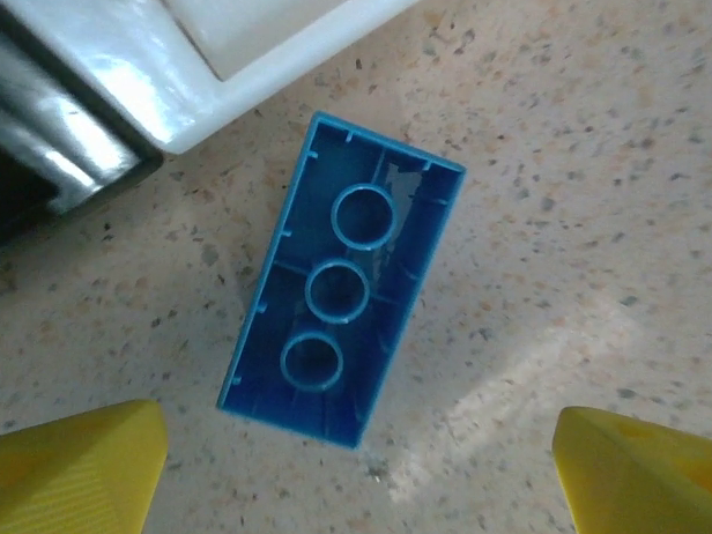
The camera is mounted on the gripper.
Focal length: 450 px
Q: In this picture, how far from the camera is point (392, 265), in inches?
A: 4.0
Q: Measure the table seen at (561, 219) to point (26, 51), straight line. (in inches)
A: 4.4
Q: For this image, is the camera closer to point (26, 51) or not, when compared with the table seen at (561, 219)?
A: Yes
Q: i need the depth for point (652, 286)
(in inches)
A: 4.7
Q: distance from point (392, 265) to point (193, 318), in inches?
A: 2.1
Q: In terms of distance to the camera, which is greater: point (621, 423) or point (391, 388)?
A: point (391, 388)
